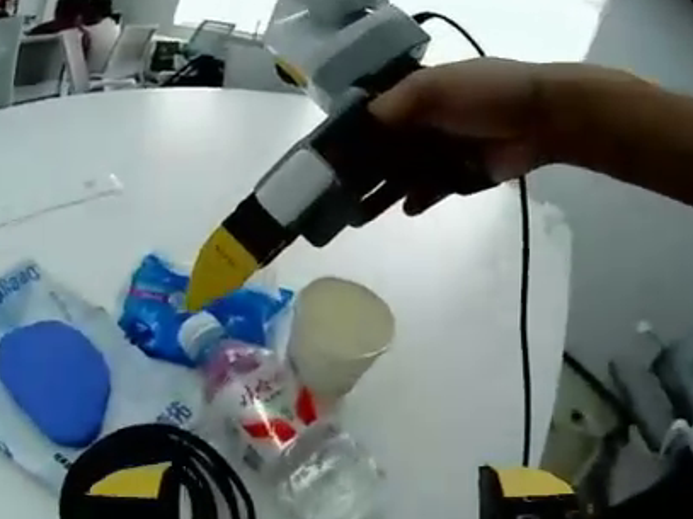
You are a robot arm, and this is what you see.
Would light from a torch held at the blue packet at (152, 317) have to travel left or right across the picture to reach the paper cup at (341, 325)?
right
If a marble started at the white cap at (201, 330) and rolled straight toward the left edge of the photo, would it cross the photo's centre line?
no
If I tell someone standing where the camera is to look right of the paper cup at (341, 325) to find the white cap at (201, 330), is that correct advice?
no
